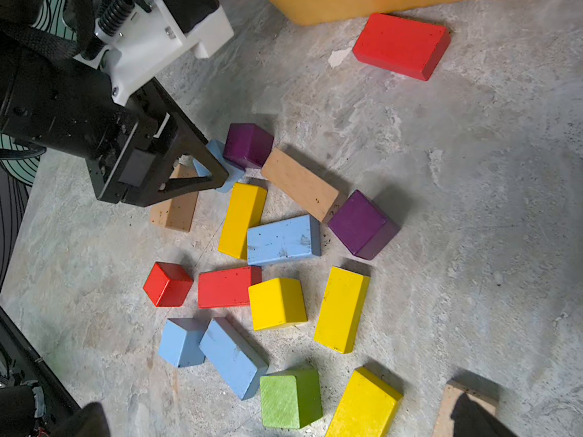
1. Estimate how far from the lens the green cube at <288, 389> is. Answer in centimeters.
22.7
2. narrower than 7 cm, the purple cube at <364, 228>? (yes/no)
yes
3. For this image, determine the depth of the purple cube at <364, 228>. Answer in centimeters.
21.7
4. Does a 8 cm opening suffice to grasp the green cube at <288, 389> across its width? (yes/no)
yes
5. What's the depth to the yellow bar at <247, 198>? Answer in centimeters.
29.6
